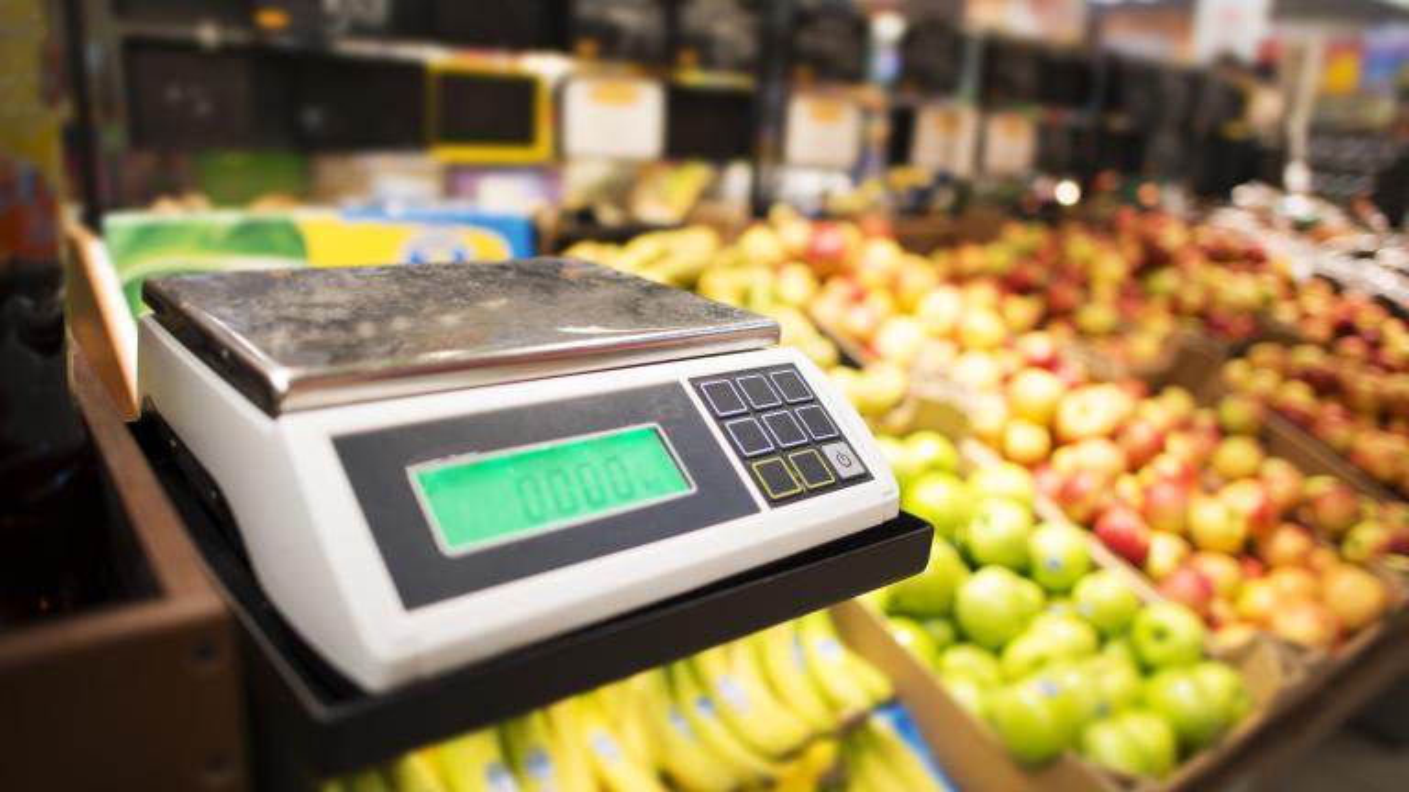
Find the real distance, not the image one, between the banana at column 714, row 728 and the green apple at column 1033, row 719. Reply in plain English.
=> Roughly 28.6 cm in a straight line.
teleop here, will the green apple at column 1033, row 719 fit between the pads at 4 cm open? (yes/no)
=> No
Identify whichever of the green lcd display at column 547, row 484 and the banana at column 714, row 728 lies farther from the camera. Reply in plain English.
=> It's the banana.
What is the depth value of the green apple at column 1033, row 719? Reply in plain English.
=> The depth is 98.9 cm.
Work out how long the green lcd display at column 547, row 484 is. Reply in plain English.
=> Approximately 11.1 cm.
